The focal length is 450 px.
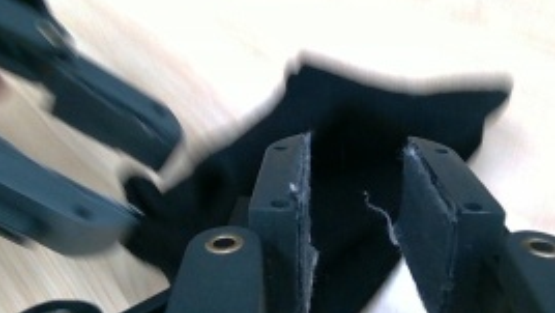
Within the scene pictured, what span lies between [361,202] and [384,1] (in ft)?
0.496

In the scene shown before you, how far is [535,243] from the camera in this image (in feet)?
0.222

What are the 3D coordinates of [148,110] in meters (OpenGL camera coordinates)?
(-0.040, 0.014, -0.144)

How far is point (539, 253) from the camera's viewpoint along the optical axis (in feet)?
0.213

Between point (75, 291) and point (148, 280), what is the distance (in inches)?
1.10

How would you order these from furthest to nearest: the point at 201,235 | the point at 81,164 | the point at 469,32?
the point at 469,32
the point at 81,164
the point at 201,235

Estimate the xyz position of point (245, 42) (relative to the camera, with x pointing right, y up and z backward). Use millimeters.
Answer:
(-18, 66, -266)

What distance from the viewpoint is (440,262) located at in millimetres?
78

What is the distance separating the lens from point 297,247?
0.077m

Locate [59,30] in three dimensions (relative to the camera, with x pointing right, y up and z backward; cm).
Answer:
(-6.7, 3.9, -14.6)

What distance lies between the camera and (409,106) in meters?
0.205

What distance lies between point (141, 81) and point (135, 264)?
0.357 ft

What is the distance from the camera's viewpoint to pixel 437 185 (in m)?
0.083

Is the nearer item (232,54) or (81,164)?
(81,164)

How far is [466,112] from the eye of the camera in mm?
203

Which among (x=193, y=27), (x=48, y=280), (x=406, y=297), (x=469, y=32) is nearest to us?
(x=406, y=297)

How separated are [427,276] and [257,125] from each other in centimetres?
13.2

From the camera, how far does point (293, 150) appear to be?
0.099 meters

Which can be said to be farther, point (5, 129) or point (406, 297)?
point (5, 129)

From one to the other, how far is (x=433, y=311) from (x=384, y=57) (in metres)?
0.187

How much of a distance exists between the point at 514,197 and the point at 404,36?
11.6cm

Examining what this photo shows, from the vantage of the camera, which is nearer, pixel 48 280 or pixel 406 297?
pixel 406 297

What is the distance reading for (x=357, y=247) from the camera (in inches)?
6.92
